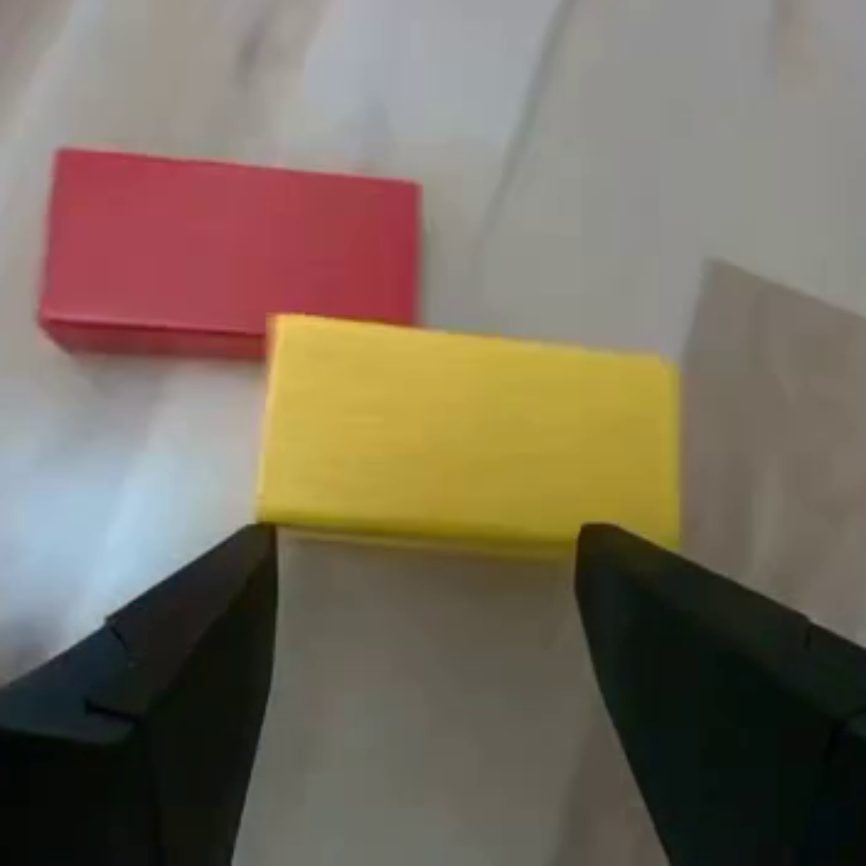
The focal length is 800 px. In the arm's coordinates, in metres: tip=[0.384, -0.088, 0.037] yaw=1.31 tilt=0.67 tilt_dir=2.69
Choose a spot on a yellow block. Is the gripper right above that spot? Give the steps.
Yellow block: pixel (468, 436)
Going straight down, the gripper lands at: (390, 589)
Offset right in the image ≈ 0.008 m
Offset up in the image ≈ 0.020 m
Image right, in the arm's axes = (cos(yaw), sin(yaw)) = (cos(1.31), sin(1.31)) = (0.258, 0.966)
Image up, in the arm's axes = (-sin(yaw), cos(yaw)) = (-0.966, 0.258)
Move = offset right * image right + offset up * image up = 0.008 * (0.258, 0.966) + 0.020 * (-0.966, 0.258) = (-0.017, 0.013) m
Goal = tip + move = (0.384, -0.088) + (-0.017, 0.013) = (0.367, -0.075) m
Distance to move = sqrt((-0.017)^2 + 0.013^2) = 0.021 m
Lined up (within 0.02 m)? 0.021 >= 0.02, so no
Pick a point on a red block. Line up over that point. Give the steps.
Red block: pixel (232, 252)
Going straight down, the gripper lands at: (390, 589)
Offset right in the image ≈ -0.028 m
Offset up in the image ≈ 0.050 m
Image right, in the arm's axes = (cos(yaw), sin(yaw)) = (cos(1.31), sin(1.31)) = (0.258, 0.966)
Image up, in the arm's axes = (-sin(yaw), cos(yaw)) = (-0.966, 0.258)
Move = offset right * image right + offset up * image up = -0.028 * (0.258, 0.966) + 0.050 * (-0.966, 0.258) = (-0.056, -0.014) m
Goal = tip + move = (0.384, -0.088) + (-0.056, -0.014) = (0.328, -0.102) m
Distance to move = sqrt((-0.056)^2 + (-0.014)^2) = 0.058 m
Lined up already (within 0.02 m)? 0.058 >= 0.02, so no
